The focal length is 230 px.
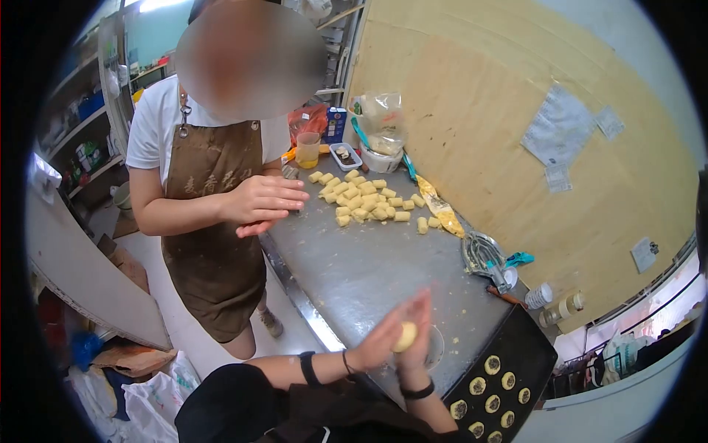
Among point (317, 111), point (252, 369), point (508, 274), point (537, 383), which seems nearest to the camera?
point (252, 369)

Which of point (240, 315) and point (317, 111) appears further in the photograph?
point (317, 111)

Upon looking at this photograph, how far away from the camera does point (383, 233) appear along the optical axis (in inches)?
35.12

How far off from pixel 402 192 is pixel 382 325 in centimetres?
82.4

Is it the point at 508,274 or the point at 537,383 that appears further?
the point at 508,274

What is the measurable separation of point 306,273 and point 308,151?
1.776 feet

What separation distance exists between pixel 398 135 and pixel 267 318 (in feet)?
4.277

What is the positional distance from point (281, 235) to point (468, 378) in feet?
2.703

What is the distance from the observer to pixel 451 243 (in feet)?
3.070

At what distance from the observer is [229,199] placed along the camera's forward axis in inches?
13.79

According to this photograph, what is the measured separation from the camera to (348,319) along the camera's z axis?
25.81 inches

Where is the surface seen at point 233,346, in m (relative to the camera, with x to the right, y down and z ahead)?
(-0.477, 0.438, 0.603)

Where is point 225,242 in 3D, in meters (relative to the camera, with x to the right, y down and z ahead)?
(-0.357, 0.051, 0.483)

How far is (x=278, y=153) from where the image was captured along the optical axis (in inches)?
23.23

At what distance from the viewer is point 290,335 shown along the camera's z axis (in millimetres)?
1285

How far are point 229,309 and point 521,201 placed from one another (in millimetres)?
1135

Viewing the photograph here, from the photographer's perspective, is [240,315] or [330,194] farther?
[330,194]

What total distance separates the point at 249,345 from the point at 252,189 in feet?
2.129

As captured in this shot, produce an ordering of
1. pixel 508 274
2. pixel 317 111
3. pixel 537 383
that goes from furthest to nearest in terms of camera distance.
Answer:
pixel 317 111
pixel 508 274
pixel 537 383

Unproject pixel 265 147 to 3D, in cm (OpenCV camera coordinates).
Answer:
(-25.9, -18.5, 50.4)

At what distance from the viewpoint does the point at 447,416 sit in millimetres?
284

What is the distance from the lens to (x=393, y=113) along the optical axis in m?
0.981

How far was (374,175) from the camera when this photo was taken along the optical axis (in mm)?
1119
